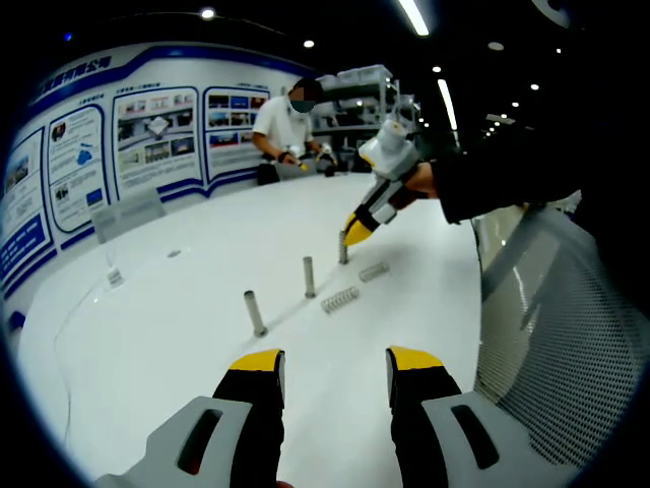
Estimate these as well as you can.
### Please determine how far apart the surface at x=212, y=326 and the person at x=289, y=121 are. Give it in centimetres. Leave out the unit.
152.1

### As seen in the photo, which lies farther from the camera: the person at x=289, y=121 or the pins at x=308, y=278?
person

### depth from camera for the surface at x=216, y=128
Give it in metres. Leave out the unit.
1.836

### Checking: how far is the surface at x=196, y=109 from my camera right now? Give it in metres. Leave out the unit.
1.539

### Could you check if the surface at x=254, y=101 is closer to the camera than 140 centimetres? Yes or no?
No.

